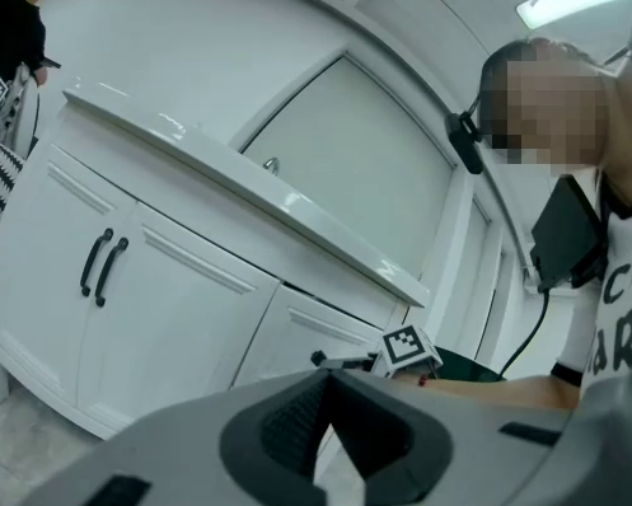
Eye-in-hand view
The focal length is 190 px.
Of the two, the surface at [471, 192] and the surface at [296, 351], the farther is the surface at [471, 192].
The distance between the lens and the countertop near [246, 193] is 317 mm.
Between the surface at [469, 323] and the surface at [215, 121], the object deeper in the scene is the surface at [469, 323].
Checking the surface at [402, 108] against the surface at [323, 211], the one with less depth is the surface at [323, 211].
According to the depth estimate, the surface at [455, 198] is 1548 mm from the camera.
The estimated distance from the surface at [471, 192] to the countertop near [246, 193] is 2175 mm.
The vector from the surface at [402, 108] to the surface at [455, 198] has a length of 989 mm.
